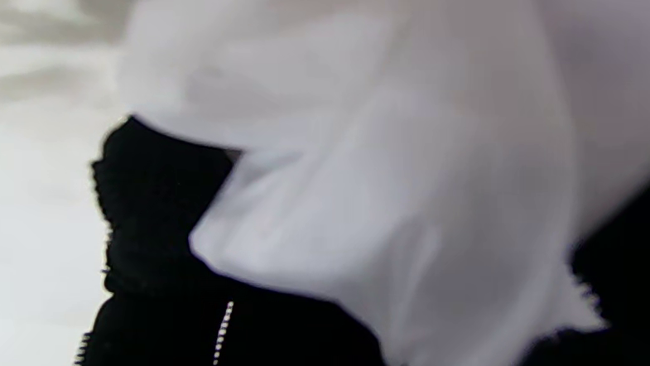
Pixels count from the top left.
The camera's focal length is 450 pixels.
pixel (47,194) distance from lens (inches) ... 13.4
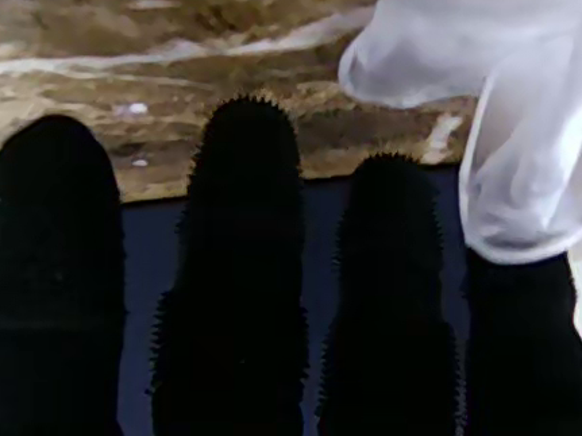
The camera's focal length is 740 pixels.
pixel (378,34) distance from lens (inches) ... 4.6
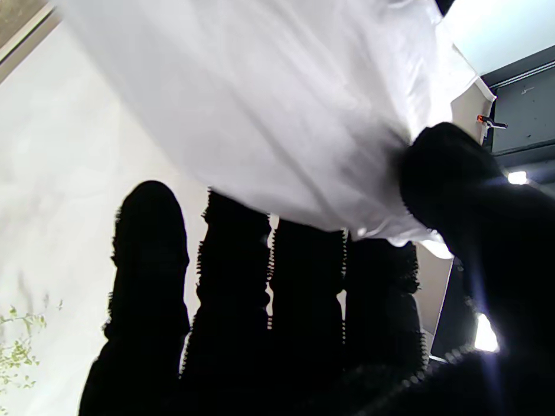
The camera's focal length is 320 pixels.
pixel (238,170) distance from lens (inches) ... 3.7
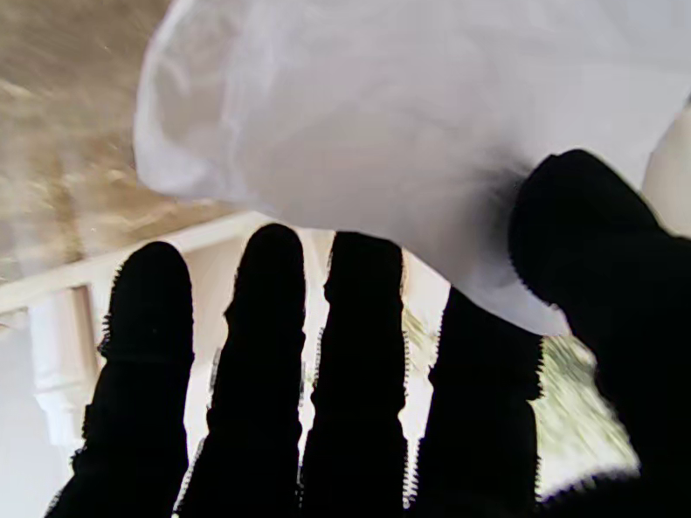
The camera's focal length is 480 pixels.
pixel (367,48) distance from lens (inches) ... 4.1
